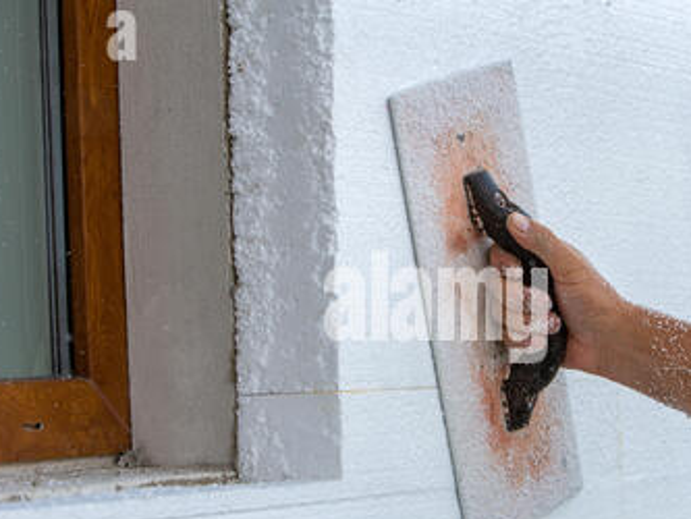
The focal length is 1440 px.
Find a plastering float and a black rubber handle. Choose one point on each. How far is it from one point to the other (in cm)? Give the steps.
Plastering float: at (478, 370), depth ≈ 102.3 cm
Black rubber handle: at (496, 231), depth ≈ 100.7 cm
Gap in the image plane ≈ 9.9 cm
Depth gap = 102.3 − 100.7 = 1.6 cm
Total distance = √(gap in the image plane² + depth gap²) = √(9.9² + 1.6²) = 10.0 cm
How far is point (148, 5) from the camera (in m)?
1.02
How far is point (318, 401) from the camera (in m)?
0.95
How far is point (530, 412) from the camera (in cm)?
103.6
